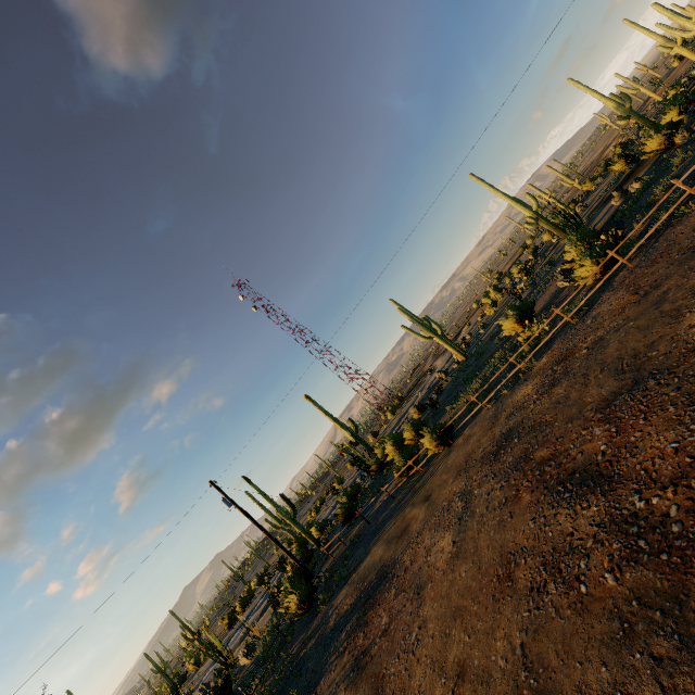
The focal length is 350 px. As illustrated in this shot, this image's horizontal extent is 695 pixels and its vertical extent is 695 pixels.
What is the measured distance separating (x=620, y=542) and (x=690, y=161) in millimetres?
19324

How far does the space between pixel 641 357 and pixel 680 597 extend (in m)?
5.23

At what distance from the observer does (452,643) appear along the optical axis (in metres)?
6.50

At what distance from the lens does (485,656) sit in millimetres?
5578

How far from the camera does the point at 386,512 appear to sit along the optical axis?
18.8 meters

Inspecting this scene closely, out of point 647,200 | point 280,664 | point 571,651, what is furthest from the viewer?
point 647,200

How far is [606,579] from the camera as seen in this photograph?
463cm

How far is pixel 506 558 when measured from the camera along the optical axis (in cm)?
678

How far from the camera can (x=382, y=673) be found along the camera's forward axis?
312 inches

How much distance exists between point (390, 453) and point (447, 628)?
1952cm

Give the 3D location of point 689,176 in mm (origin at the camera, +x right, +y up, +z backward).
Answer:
(13905, 6964, -14148)

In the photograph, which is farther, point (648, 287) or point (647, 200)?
point (647, 200)

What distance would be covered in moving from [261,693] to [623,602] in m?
16.8

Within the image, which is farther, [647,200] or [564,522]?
[647,200]

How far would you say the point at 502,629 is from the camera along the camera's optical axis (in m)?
5.65

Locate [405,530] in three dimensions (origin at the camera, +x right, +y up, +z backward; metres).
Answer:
(2.33, -7.34, -13.95)

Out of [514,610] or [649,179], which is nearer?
[514,610]

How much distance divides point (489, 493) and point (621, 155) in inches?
1475

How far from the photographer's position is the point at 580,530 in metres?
5.63

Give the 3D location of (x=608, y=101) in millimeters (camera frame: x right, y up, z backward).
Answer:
(22829, 21500, -30375)

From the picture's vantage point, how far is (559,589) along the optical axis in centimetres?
518

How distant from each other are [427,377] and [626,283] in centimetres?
6338

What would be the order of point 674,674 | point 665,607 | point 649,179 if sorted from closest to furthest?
point 674,674 → point 665,607 → point 649,179
